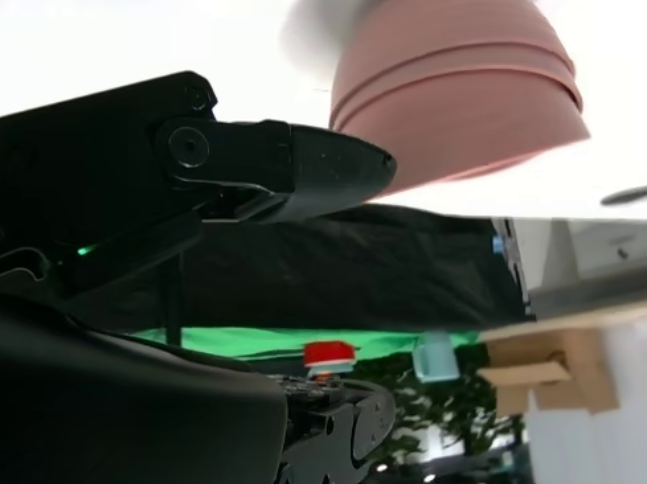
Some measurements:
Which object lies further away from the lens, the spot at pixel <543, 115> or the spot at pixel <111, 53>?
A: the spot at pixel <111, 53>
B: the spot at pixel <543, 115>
A
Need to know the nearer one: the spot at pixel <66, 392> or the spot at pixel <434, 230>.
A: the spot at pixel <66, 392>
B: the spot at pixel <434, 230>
A
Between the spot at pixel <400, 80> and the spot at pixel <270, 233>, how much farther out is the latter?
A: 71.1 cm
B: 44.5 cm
A
